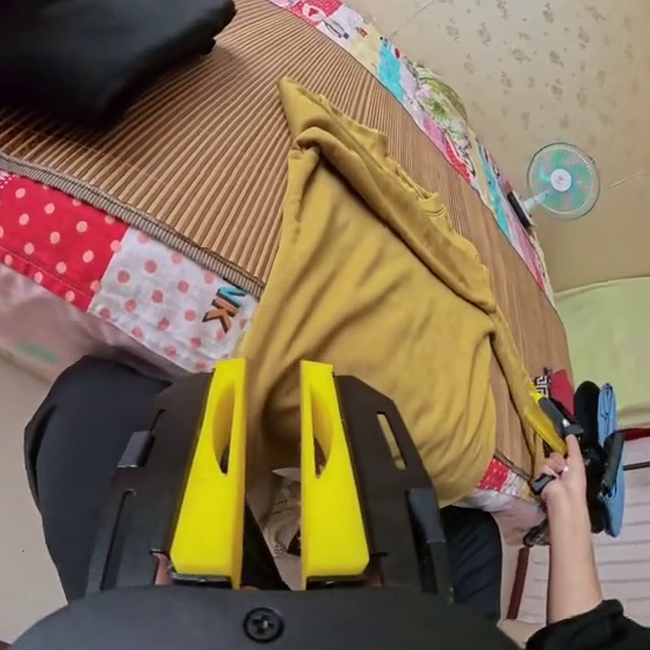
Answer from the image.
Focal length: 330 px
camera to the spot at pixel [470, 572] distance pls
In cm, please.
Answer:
Estimated at 45.5 cm.
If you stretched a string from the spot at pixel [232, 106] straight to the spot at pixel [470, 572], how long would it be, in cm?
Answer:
I'd say 79.6 cm.
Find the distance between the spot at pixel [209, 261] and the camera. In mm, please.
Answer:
The spot at pixel [209, 261] sits about 239 mm away.
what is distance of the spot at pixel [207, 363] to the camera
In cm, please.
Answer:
Approximately 24.6 cm.
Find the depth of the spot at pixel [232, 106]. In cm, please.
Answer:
I'd say 33.4 cm.
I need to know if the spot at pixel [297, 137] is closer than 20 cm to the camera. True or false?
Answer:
false
